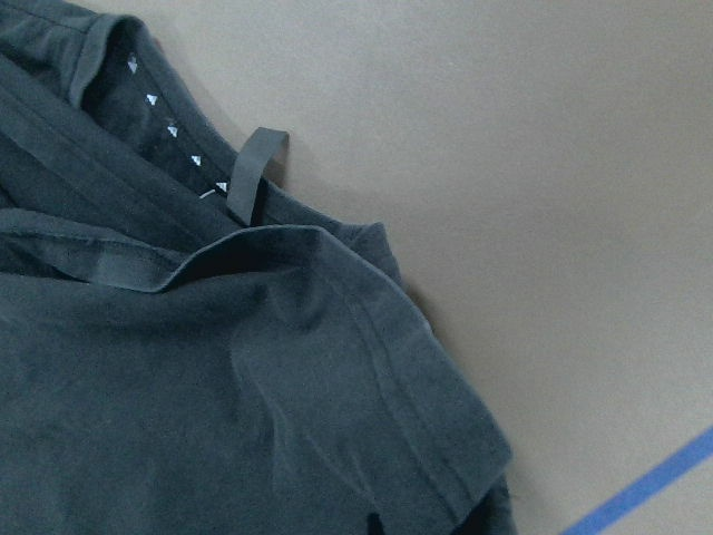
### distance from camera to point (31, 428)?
~23.1 centimeters.

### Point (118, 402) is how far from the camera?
~22.5 centimeters.

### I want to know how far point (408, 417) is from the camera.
~18.3 centimeters.

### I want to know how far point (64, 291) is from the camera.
~22.4 centimeters.

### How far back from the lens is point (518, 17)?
~23.3 centimeters.

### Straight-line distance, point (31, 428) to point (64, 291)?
~6.5 centimeters.

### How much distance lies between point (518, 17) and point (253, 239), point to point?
~15.5 centimeters.

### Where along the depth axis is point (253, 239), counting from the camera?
~21.5 centimeters.

